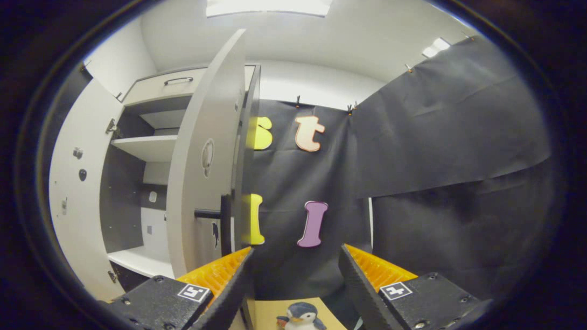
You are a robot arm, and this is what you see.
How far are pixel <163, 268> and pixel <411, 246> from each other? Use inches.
Roughly 38 inches.
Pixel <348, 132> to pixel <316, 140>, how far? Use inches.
Around 9 inches, point to point.
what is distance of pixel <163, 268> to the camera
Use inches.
I'd estimate 14 inches.
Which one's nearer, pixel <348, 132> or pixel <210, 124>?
Pixel <210, 124> is nearer.
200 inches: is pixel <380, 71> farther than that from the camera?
no
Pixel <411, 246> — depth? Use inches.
Depth: 20 inches.
